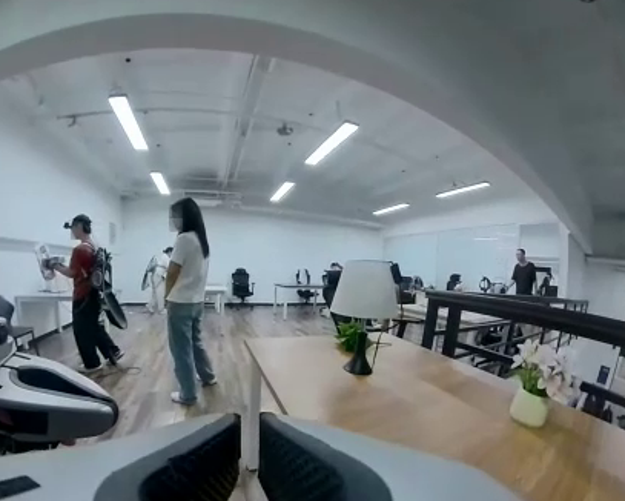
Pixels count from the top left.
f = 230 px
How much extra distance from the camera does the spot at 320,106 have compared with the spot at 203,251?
~7.1 feet
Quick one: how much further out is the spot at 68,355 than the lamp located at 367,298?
~3.4 feet
